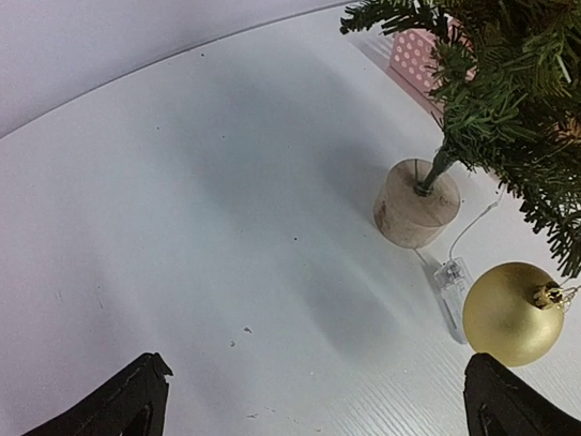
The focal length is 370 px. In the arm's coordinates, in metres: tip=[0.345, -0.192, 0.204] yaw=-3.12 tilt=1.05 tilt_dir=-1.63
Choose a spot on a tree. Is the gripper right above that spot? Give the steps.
Tree: pixel (521, 79)
Going straight down, the gripper lands at: (283, 399)
Gap right in the picture ~ 0.071 m
Gap up in the picture ~ 0.092 m
Picture right, in the arm's axes = (cos(yaw), sin(yaw)) = (cos(-3.12), sin(-3.12)) = (-1.000, -0.022)
Picture up, in the arm's axes = (-sin(yaw), cos(yaw)) = (0.022, -1.000)
Move = gap right * picture right + gap up * picture up = 0.071 * (-1.000, -0.022) + 0.092 * (0.022, -1.000) = (-0.069, -0.094) m
Target = tip + move = (0.345, -0.192) + (-0.069, -0.094) = (0.276, -0.286) m
Distance to move = sqrt((-0.069)**2 + (-0.094)**2) = 0.117 m
Lined up (within 0.02 m)? 0.117 >= 0.02, so no
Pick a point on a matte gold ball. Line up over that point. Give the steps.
Matte gold ball: pixel (513, 313)
Going straight down, the gripper lands at: (283, 399)
Gap right in the picture ~ 0.096 m
Gap up in the picture ~ 0.027 m
Picture right, in the arm's axes = (cos(yaw), sin(yaw)) = (cos(-3.12), sin(-3.12)) = (-1.000, -0.022)
Picture up, in the arm's axes = (-sin(yaw), cos(yaw)) = (0.022, -1.000)
Move = gap right * picture right + gap up * picture up = 0.096 * (-1.000, -0.022) + 0.027 * (0.022, -1.000) = (-0.095, -0.029) m
Target = tip + move = (0.345, -0.192) + (-0.095, -0.029) = (0.250, -0.221) m
Distance to move = sqrt((-0.095)**2 + (-0.029)**2) = 0.099 m
Lined up before moving (within 0.02 m)? 0.099 >= 0.02, so no
